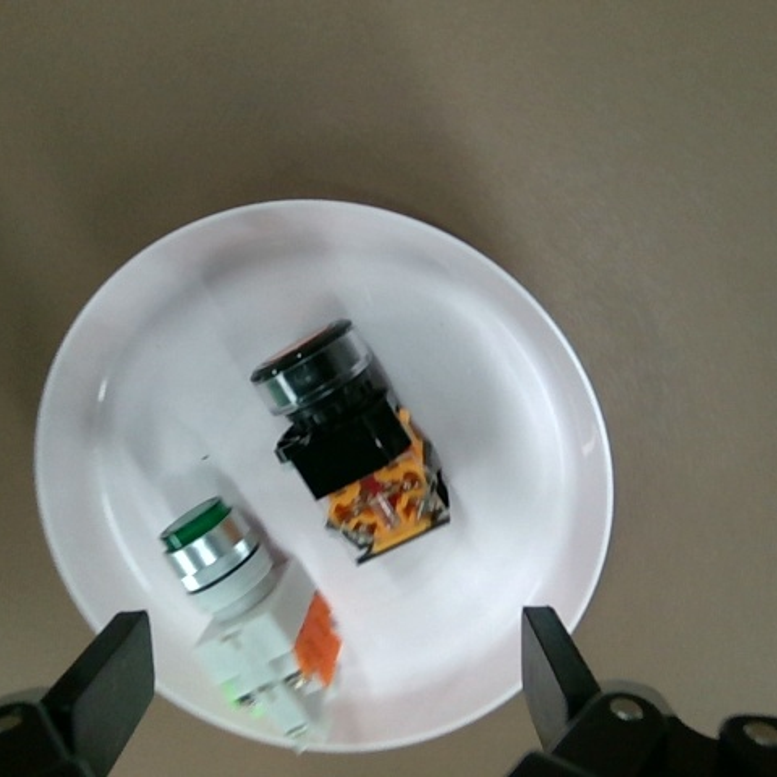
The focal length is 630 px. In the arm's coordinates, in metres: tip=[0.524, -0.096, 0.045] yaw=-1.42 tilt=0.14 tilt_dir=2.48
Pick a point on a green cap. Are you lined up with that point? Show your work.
Green cap: pixel (206, 517)
Going straight down, the gripper lands at: (351, 565)
Offset right in the picture ≈ -0.047 m
Offset up in the picture ≈ 0.013 m
Picture right, in the arm's axes = (cos(yaw), sin(yaw)) = (cos(-1.42), sin(-1.42)) = (0.150, -0.989)
Picture up, in the arm's axes = (-sin(yaw), cos(yaw)) = (0.989, 0.150)
Move = offset right × picture right + offset up × picture up = -0.047 × (0.150, -0.989) + 0.013 × (0.989, 0.150) = (0.006, 0.048) m
New position = tip + move = (0.524, -0.096) + (0.006, 0.048) = (0.530, -0.048) m
Distance to move = √(0.006² + 0.048²) = 0.048 m
Lined up (within 0.02 m)? 0.048 ≥ 0.02, so no
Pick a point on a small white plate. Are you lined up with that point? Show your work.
Small white plate: pixel (156, 421)
Going straight down, the gripper lands at: (351, 565)
Offset right in the picture ≈ -0.070 m
Offset up in the picture ≈ 0.039 m
Picture right, in the arm's axes = (cos(yaw), sin(yaw)) = (cos(-1.42), sin(-1.42)) = (0.150, -0.989)
Picture up, in the arm's axes = (-sin(yaw), cos(yaw)) = (0.989, 0.150)
Move = offset right × picture right + offset up × picture up = -0.070 × (0.150, -0.989) + 0.039 × (0.989, 0.150) = (0.028, 0.075) m
New position = tip + move = (0.524, -0.096) + (0.028, 0.075) = (0.552, -0.021) m
Distance to move = √(0.028² + 0.075²) = 0.080 m
Lined up (within 0.02 m)? 0.080 ≥ 0.02, so no
